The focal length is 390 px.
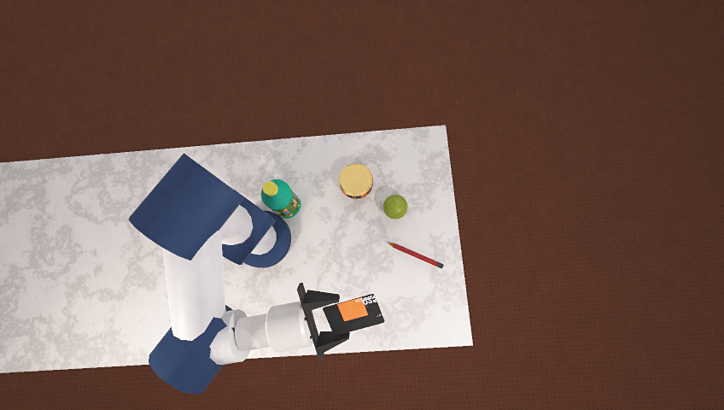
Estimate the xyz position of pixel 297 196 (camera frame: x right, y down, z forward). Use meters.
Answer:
(-0.162, -0.022, 0.977)

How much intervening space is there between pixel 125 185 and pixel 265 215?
0.513m

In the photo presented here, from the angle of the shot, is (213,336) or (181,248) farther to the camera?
(213,336)

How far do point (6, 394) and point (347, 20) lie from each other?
244.1 centimetres

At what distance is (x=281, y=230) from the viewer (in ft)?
3.094

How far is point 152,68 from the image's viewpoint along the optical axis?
6.985 ft

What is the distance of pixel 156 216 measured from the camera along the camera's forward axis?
0.511 meters

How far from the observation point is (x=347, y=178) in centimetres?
96.3

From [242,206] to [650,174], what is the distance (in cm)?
190.3

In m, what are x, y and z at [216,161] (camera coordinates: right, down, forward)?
(-0.387, -0.117, 1.035)

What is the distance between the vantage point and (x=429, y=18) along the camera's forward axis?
209.3 centimetres

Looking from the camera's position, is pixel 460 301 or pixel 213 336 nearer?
pixel 213 336

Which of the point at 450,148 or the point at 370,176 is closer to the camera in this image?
the point at 370,176

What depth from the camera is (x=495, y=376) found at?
1655 mm

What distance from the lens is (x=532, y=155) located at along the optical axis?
1876 mm

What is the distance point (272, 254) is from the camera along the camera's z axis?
0.930 meters

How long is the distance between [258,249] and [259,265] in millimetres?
67
